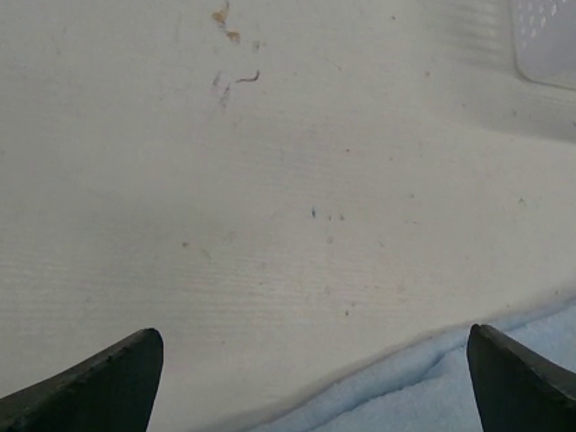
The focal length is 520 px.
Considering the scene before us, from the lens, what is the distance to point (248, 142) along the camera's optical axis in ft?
1.036

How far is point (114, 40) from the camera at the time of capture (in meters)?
0.309

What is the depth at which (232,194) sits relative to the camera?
1.004 feet

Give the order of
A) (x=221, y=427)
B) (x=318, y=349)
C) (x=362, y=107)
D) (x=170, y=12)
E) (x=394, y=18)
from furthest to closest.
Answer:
(x=394, y=18) → (x=362, y=107) → (x=170, y=12) → (x=318, y=349) → (x=221, y=427)

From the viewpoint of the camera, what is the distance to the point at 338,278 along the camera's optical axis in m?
0.311

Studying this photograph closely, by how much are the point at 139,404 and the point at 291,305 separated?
0.174 m

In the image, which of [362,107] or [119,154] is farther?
[362,107]

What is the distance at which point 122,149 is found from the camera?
0.971 feet

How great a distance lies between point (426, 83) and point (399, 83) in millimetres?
21

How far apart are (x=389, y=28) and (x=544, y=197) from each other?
0.165 m

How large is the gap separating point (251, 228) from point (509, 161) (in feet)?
0.646

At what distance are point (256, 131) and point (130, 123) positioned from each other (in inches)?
2.76

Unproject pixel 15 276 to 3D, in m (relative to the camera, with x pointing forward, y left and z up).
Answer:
(0.268, 0.133, -0.030)

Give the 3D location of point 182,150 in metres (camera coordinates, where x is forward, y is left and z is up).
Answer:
(0.305, 0.058, 0.036)

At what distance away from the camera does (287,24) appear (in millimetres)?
341

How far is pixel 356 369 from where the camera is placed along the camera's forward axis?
0.301 meters

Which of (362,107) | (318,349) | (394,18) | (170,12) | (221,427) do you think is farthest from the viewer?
(394,18)

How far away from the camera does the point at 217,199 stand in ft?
0.995

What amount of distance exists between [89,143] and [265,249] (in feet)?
0.360

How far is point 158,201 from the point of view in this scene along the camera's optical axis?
11.59 inches

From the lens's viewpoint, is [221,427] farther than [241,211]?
No

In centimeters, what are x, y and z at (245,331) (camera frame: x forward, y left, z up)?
(29.0, 2.3, -6.4)

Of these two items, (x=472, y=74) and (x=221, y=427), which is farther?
(x=472, y=74)
